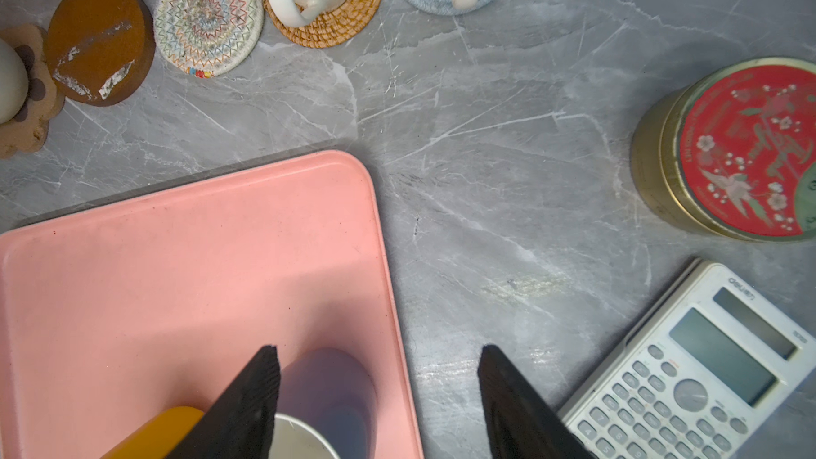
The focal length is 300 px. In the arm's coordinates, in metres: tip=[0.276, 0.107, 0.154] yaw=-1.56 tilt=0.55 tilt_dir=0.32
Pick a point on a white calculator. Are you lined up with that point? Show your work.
White calculator: pixel (716, 357)
Spot straight below the gripper: (414, 268)
Offset right in the image ≈ 0.189 m
Offset up in the image ≈ -0.043 m
Image right, in the arm's axes = (cos(yaw), sin(yaw)) = (cos(-1.56), sin(-1.56)) = (0.011, -1.000)
Image up, in the arm's axes = (-sin(yaw), cos(yaw)) = (1.000, 0.011)
Move = offset right * image right + offset up * image up = 0.189 * (0.011, -1.000) + (-0.043) * (1.000, 0.011) = (-0.041, -0.189) m
Goal = tip + move = (0.276, 0.107) + (-0.041, -0.189) = (0.235, -0.082) m
Distance to move = sqrt((-0.041)^2 + (-0.189)^2) = 0.193 m
Lined up (within 0.02 m)? 0.193 >= 0.02, so no
